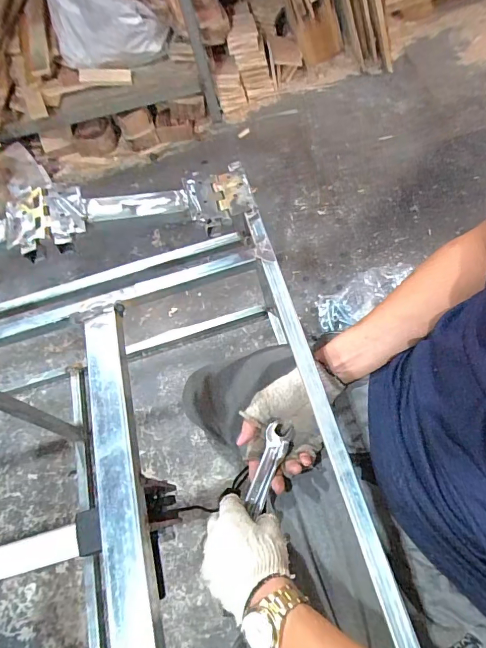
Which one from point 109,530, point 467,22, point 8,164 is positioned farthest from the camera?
point 8,164

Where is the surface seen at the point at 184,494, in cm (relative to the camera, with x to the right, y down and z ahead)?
(-10.6, 32.4, 73.9)

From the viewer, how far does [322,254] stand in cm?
93.1

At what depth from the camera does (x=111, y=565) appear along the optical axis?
36.1 cm

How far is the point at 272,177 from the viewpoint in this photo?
106.8 centimetres

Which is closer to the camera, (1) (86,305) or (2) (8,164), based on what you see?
(1) (86,305)

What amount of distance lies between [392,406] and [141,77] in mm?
1148

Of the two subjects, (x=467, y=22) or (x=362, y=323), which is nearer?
(x=362, y=323)

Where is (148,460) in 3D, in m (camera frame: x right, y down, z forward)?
(-0.181, 0.273, 0.787)

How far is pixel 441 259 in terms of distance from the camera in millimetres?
445

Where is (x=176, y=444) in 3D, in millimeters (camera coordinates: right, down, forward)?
(-128, 244, 794)

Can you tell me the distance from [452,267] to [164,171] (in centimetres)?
96.5

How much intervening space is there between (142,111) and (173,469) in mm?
980

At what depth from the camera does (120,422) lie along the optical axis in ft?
1.42

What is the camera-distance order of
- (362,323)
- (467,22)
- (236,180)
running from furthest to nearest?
(467,22) > (236,180) > (362,323)

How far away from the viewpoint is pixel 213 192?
566 millimetres

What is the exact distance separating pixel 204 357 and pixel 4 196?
811mm

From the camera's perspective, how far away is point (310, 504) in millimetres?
463

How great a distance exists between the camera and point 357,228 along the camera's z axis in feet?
3.09

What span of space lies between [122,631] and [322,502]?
0.24m

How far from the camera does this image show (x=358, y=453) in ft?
1.53

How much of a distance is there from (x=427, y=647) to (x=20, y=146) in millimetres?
1486

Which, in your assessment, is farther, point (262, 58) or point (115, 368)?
point (262, 58)
